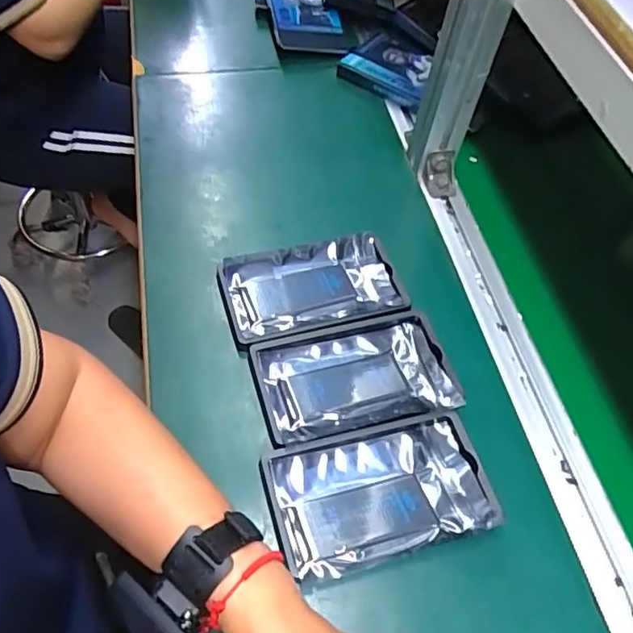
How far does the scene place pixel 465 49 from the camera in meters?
0.52

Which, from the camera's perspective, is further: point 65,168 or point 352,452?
point 65,168

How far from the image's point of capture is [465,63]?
0.53 metres

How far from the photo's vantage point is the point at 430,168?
0.61 meters

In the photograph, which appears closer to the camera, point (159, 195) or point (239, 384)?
point (239, 384)

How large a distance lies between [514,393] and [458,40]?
1.019ft

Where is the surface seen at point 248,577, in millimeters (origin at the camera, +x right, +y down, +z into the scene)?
(-39, 152, 321)

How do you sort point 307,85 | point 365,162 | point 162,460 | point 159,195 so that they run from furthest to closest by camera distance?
point 307,85
point 365,162
point 159,195
point 162,460

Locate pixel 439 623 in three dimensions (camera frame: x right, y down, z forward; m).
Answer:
(0.083, 0.208, 0.380)

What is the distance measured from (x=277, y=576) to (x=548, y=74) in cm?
59.3

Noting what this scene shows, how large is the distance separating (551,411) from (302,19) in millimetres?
571

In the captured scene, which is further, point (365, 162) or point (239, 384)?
point (365, 162)

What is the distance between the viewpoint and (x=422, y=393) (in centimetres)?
46.3

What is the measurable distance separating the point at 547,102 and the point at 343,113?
9.05 inches

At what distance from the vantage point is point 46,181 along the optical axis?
1.00m

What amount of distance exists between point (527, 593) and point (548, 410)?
0.15 meters

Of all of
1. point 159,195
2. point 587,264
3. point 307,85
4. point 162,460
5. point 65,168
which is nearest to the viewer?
point 162,460

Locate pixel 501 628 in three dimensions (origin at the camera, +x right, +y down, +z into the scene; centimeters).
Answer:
(12.4, 21.1, 38.2)

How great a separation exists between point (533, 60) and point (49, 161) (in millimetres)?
761

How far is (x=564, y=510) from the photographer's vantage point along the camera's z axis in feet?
1.43

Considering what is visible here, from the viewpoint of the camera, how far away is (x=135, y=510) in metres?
0.34

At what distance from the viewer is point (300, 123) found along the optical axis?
67.2 cm

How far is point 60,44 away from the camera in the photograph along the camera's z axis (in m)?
0.76
